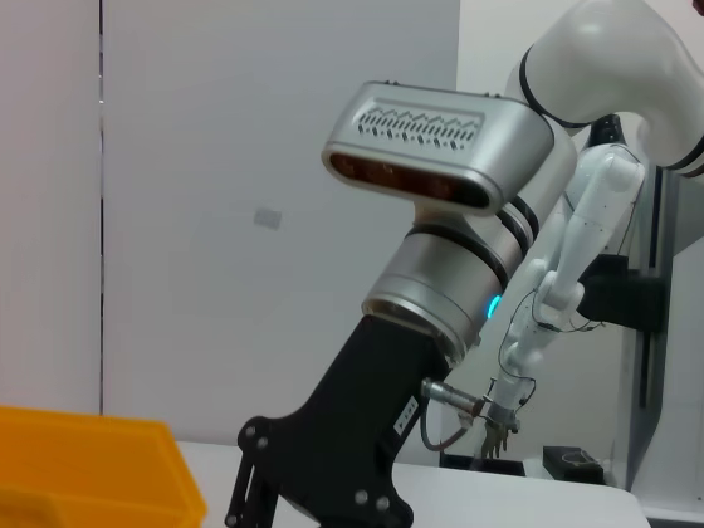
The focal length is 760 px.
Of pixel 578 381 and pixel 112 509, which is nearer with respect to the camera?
pixel 112 509

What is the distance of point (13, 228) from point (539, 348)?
148.1cm

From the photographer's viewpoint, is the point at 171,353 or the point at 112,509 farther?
the point at 171,353

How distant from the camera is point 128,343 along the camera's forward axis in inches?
35.36

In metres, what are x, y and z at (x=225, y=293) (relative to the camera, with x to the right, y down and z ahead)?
(-0.146, 0.034, 0.878)

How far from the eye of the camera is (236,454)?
2.804 ft

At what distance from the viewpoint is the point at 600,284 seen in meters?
2.008

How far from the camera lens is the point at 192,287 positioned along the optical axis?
88.3 centimetres

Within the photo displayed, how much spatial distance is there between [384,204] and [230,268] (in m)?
0.191

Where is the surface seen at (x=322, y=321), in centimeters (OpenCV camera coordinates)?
(-3.4, 6.5, 86.7)

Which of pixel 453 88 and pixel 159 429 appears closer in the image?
pixel 159 429

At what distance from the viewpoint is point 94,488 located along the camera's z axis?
1.851ft

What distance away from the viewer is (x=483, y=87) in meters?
2.500

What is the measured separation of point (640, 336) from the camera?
6.704ft

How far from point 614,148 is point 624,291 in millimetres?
368

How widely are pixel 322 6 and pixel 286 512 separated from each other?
525 mm

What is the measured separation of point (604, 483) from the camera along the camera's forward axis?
2111 mm

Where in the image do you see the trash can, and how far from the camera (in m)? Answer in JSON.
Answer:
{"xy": [57, 473], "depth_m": 0.569}
